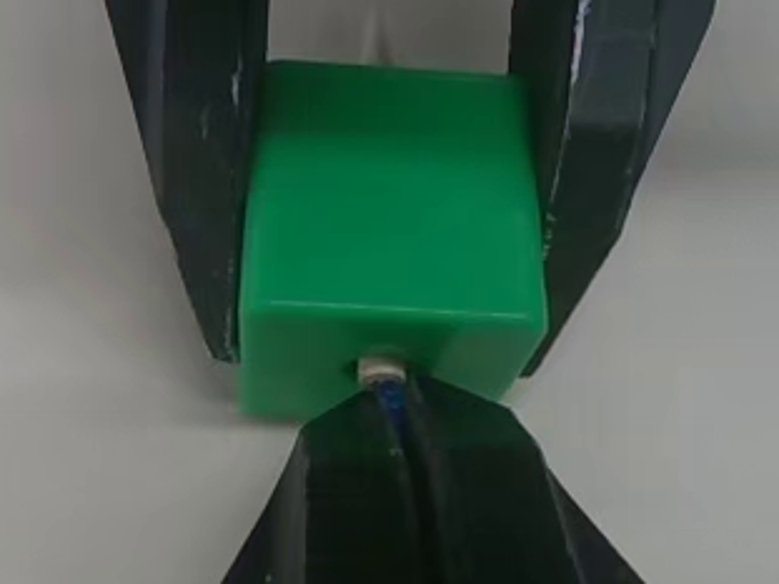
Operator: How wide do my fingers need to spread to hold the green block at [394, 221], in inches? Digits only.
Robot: 1.1
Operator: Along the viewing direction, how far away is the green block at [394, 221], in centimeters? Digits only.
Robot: 9.5
